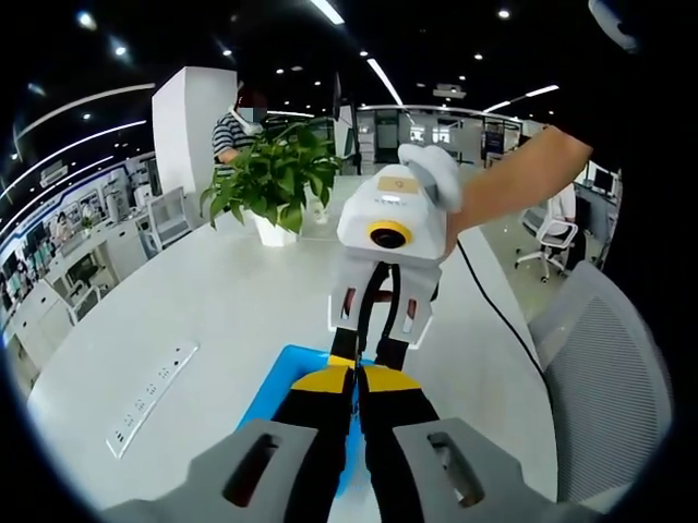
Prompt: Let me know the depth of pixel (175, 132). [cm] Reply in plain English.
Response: Pixel (175, 132) appears at a camera distance of 193.8 cm.

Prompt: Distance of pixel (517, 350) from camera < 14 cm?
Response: no

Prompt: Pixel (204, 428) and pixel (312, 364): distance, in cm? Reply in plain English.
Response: In the real scene, pixel (204, 428) and pixel (312, 364) are separated by 18.8 cm, point to point.

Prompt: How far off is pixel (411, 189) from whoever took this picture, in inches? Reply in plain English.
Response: Pixel (411, 189) is at a depth of 5.2 in.

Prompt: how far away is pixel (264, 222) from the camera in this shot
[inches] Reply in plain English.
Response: Along the camera's viewing axis, pixel (264, 222) is 24.6 in out.

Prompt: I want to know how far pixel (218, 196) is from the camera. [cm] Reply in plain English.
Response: Pixel (218, 196) sits 48.5 cm from the camera.

